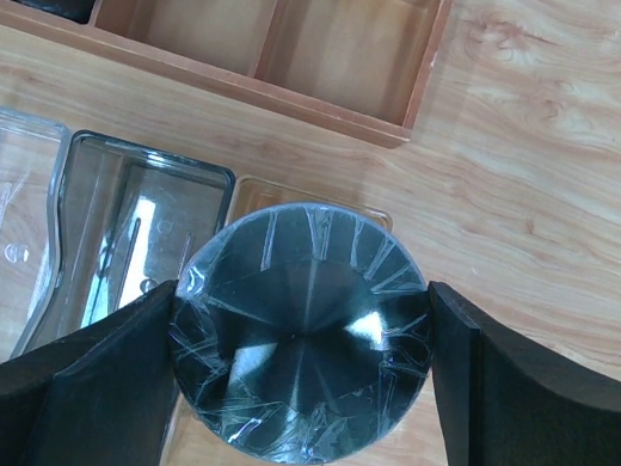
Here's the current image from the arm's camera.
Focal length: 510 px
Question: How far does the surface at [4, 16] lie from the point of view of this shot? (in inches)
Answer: 10.6

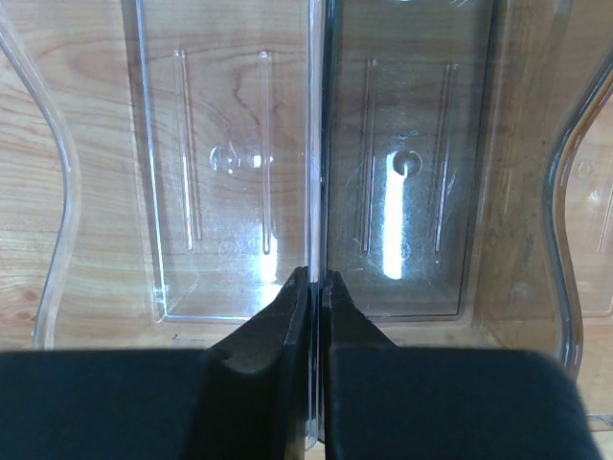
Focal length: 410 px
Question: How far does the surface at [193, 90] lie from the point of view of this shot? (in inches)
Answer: 6.4

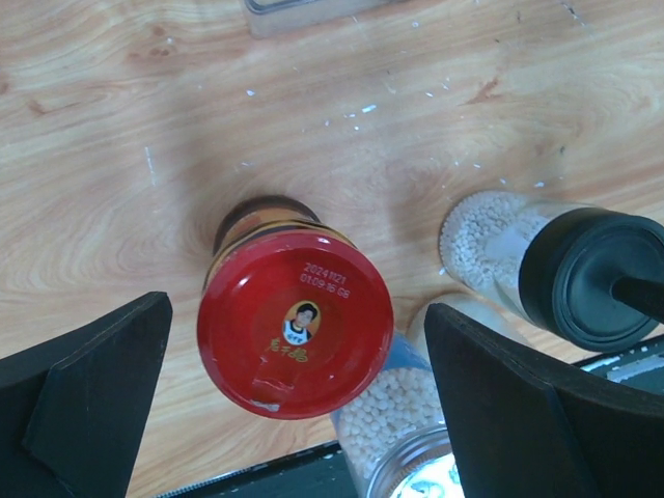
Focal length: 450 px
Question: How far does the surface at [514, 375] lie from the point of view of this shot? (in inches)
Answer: 3.5

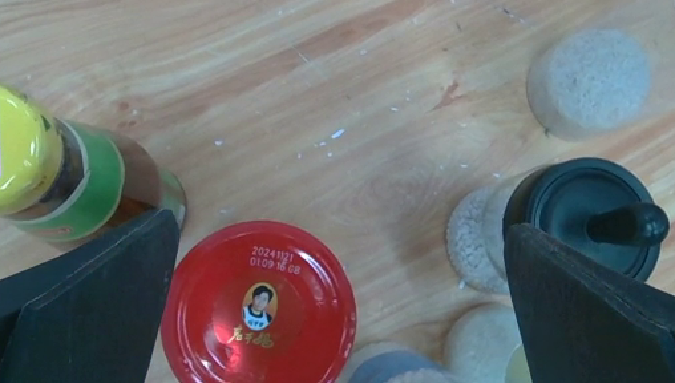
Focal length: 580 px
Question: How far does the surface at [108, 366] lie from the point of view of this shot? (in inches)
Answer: 4.4

